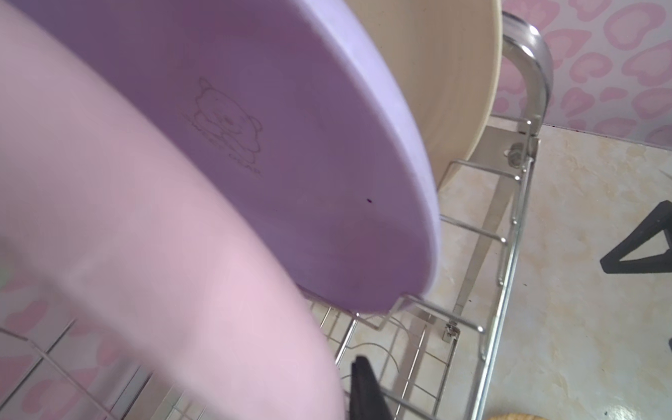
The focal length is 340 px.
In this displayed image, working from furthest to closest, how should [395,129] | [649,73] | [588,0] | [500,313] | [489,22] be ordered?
1. [649,73]
2. [588,0]
3. [500,313]
4. [489,22]
5. [395,129]

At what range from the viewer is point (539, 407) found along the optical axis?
41.9 cm

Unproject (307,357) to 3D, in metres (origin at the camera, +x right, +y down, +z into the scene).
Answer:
(-0.006, 0.027, 0.070)

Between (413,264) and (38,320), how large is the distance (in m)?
0.448

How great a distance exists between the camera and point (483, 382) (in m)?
0.123

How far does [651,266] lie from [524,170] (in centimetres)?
28.2

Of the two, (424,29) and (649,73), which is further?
(649,73)

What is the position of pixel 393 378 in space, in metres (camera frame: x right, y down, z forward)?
(0.073, 0.199, 0.447)

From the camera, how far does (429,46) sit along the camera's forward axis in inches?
5.43

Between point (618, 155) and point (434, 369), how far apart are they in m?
0.482

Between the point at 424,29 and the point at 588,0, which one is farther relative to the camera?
the point at 588,0

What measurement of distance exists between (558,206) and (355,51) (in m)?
0.611

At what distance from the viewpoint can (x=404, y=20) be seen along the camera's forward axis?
0.458ft

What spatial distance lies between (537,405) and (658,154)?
468mm

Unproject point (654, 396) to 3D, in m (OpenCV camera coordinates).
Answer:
(0.372, 0.201, 0.413)

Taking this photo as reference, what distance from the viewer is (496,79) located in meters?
0.123

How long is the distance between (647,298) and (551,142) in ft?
0.898

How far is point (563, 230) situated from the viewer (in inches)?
20.82

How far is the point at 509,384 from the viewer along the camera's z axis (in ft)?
1.424

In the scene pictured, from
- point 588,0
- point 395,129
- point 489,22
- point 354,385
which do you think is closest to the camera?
point 395,129

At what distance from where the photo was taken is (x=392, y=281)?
0.403 feet

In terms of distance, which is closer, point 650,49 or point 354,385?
point 354,385

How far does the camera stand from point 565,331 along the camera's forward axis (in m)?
0.457
